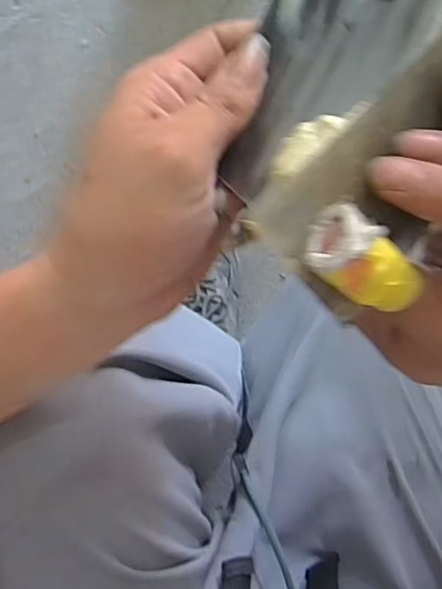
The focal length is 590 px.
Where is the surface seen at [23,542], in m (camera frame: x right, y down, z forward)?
(-0.092, 0.113, 0.290)

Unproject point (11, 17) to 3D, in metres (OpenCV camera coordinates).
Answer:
(-0.272, -0.359, 0.718)

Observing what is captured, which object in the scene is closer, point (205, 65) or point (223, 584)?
point (205, 65)

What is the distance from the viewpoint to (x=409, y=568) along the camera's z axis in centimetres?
45.4

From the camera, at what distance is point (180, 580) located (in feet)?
1.195

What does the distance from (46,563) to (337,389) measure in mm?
249

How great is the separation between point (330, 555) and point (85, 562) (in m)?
0.226

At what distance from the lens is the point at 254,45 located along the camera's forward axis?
22.7cm

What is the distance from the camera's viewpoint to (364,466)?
45.7 cm

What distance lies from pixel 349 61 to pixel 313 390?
30.2 cm

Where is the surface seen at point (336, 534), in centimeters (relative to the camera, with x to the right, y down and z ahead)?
(8.5, 17.4, 46.2)

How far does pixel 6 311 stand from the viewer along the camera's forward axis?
0.222 m

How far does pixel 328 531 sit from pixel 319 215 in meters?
0.350

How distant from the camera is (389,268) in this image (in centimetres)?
18.4

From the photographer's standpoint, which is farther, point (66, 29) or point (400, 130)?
point (66, 29)

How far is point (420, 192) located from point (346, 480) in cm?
31.3

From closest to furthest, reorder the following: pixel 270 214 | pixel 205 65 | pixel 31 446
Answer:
1. pixel 270 214
2. pixel 205 65
3. pixel 31 446

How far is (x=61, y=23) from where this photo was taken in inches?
28.01

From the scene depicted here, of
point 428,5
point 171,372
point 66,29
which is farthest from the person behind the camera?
point 66,29

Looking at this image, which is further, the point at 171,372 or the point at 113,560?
the point at 171,372

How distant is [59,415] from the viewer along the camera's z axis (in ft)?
0.967

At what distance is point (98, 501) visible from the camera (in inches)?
11.77
